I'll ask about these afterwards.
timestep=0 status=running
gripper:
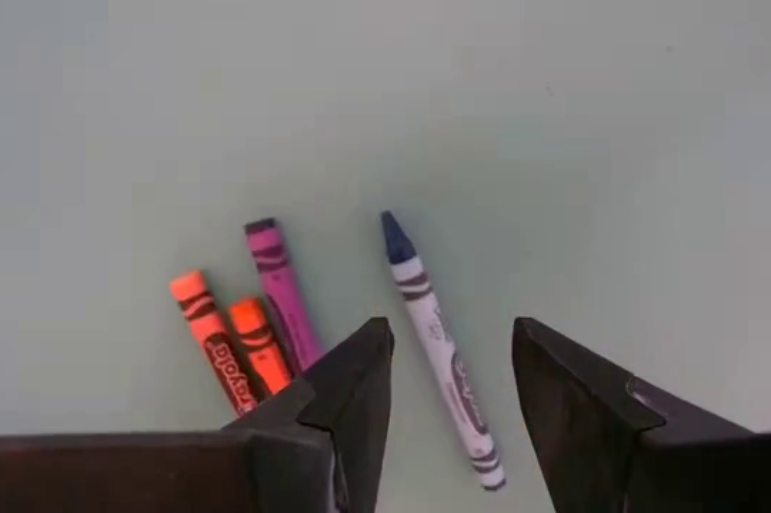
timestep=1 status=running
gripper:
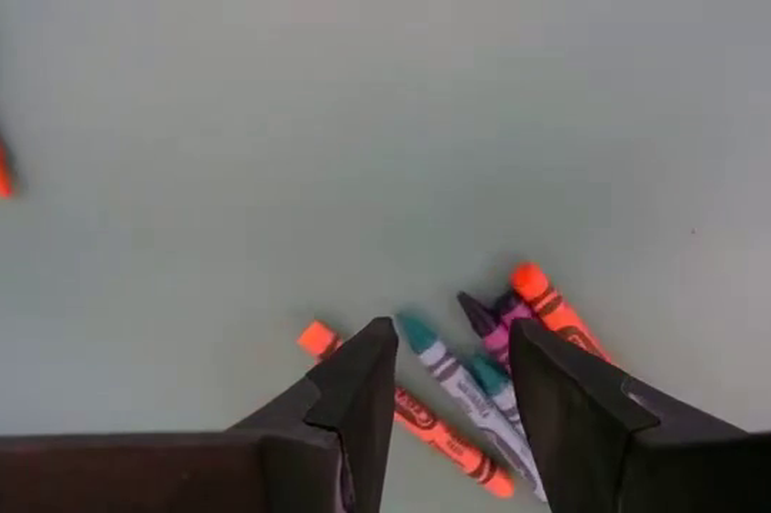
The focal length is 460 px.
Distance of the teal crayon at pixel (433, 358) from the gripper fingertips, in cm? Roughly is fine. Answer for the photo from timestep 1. about 2 centimeters
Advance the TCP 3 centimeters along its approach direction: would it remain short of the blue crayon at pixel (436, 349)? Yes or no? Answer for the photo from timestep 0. no
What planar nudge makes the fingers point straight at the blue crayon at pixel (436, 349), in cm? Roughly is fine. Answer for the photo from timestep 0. 0 centimeters to the left; 1 centimeter down
